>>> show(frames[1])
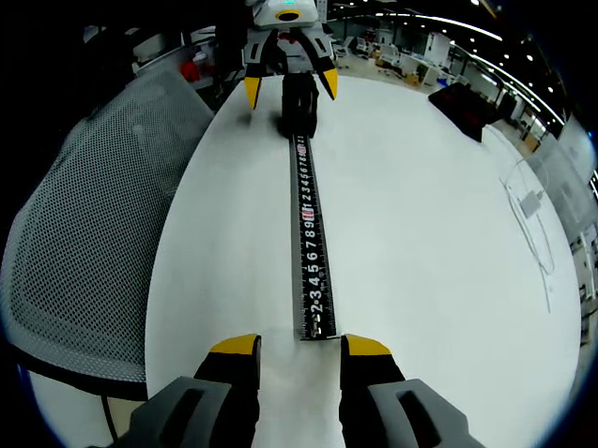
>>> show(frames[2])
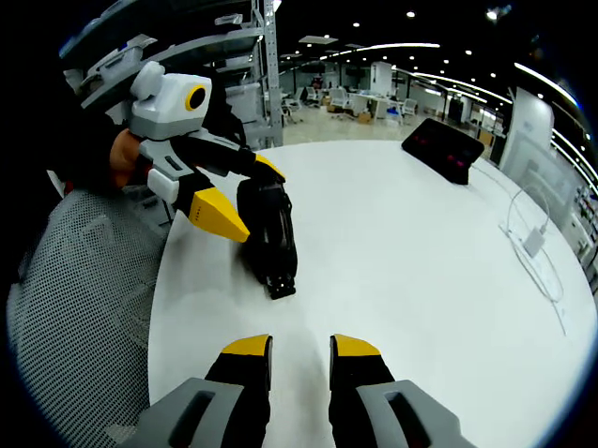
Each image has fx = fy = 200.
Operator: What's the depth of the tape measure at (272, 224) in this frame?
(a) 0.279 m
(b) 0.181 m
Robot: (b) 0.181 m
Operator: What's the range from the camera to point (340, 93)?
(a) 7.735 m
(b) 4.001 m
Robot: (b) 4.001 m
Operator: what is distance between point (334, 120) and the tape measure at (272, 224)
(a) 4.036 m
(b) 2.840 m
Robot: (a) 4.036 m
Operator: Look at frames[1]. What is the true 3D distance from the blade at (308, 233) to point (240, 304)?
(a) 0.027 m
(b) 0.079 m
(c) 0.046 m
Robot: (b) 0.079 m
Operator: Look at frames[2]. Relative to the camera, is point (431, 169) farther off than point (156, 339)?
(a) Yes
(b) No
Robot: (a) Yes
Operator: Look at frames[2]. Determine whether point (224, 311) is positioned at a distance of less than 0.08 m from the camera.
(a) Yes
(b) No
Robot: (b) No
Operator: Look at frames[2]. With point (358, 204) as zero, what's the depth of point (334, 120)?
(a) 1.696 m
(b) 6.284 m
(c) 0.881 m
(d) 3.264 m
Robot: (d) 3.264 m
